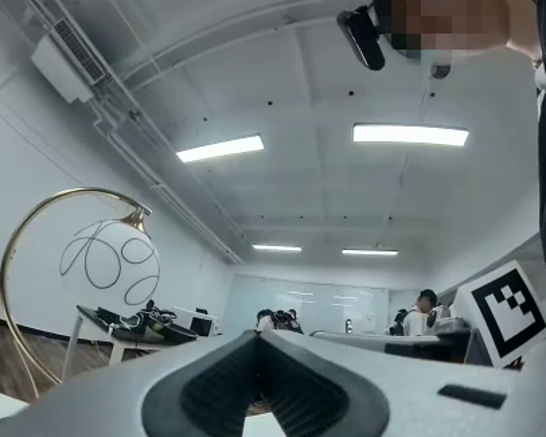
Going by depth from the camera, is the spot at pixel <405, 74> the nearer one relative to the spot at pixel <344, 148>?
Yes
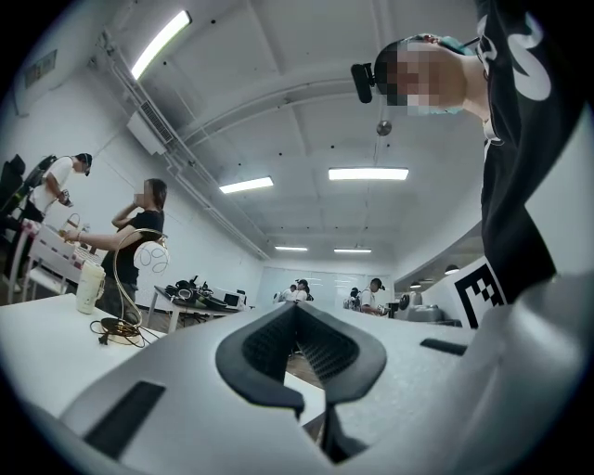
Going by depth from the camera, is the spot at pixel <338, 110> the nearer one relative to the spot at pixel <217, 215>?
Yes
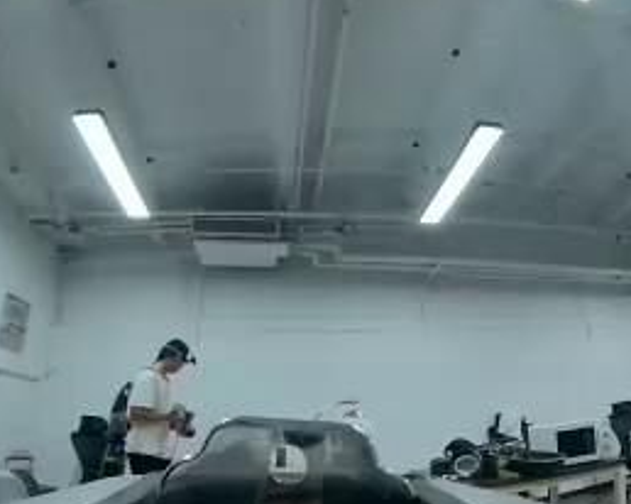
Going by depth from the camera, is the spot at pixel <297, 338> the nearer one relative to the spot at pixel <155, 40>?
No
